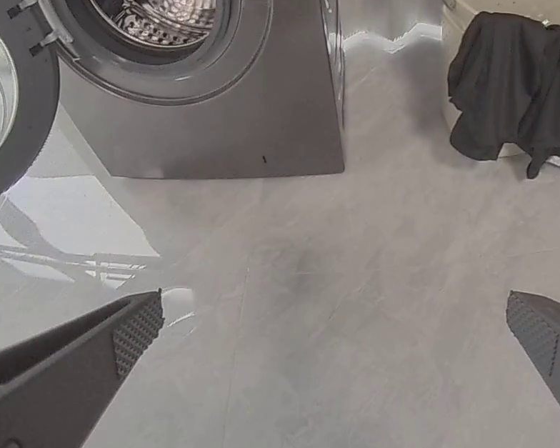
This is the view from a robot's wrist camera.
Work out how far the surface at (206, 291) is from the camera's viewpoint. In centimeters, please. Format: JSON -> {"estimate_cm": 72.9}
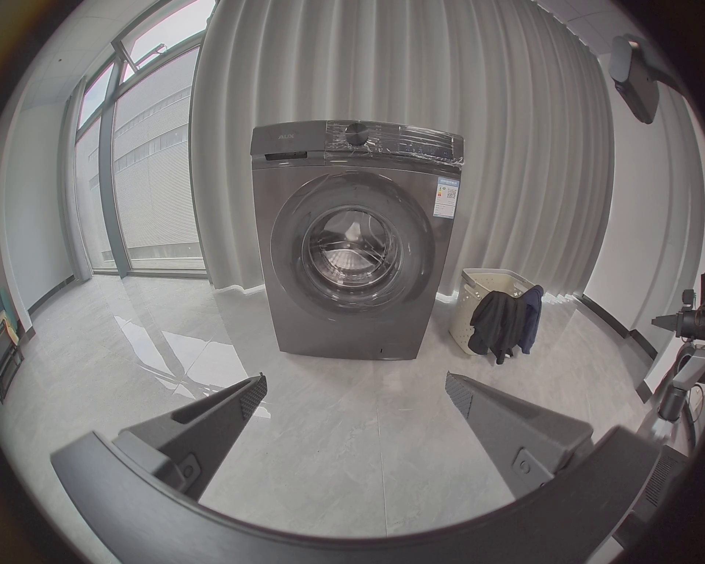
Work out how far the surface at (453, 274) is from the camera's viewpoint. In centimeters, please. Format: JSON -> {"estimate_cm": 118.1}
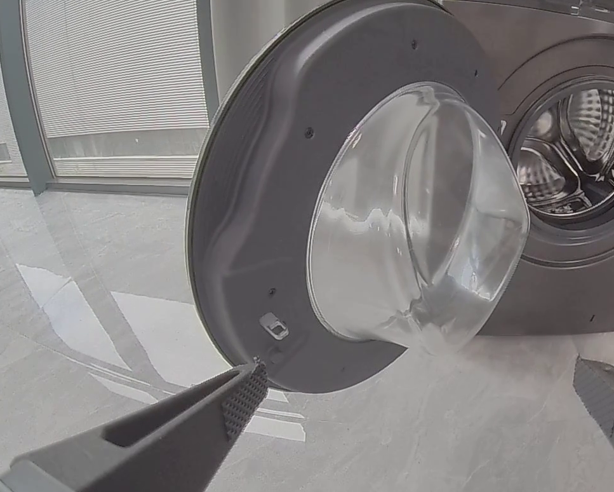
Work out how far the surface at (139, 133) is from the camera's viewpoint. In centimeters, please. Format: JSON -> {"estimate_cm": 153.5}
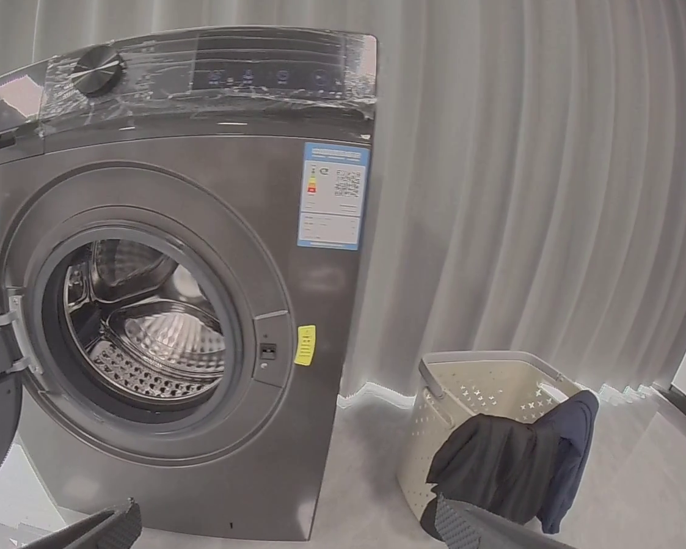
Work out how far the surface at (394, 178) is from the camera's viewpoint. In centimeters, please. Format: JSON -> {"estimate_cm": 90.5}
